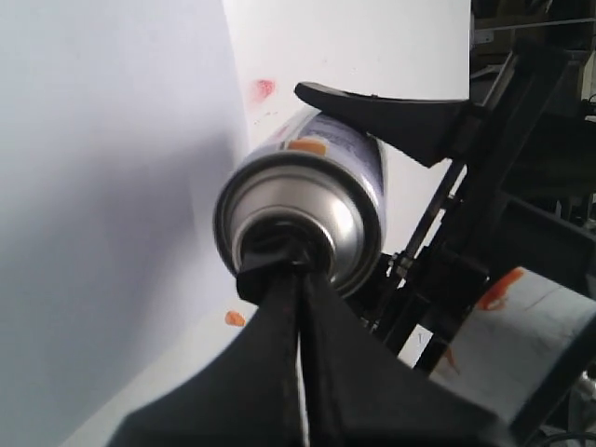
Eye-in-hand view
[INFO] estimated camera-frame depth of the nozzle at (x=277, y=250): 4.8 in
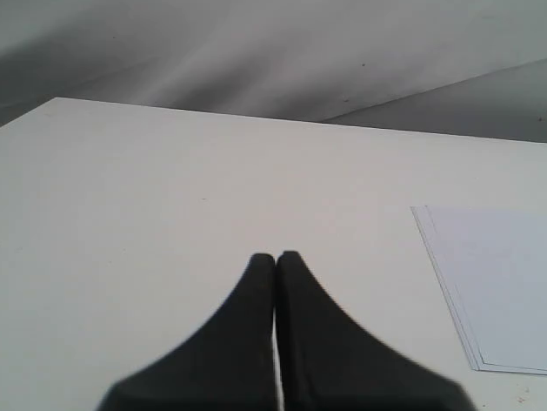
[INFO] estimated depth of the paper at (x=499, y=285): 15.5 in
